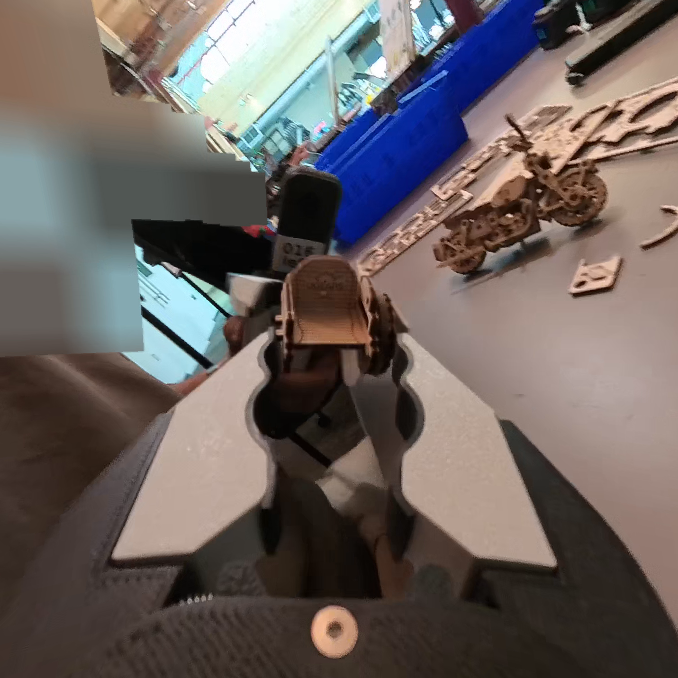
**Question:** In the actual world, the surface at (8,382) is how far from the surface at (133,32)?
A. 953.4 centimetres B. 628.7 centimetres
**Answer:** B

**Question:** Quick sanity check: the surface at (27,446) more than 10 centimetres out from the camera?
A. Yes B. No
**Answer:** A

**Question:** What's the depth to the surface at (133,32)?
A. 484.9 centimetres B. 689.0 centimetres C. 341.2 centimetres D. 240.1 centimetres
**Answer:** A

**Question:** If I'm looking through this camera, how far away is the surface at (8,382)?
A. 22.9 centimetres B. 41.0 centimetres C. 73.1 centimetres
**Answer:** A

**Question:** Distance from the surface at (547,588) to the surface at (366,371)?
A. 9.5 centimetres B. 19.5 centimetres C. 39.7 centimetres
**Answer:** A

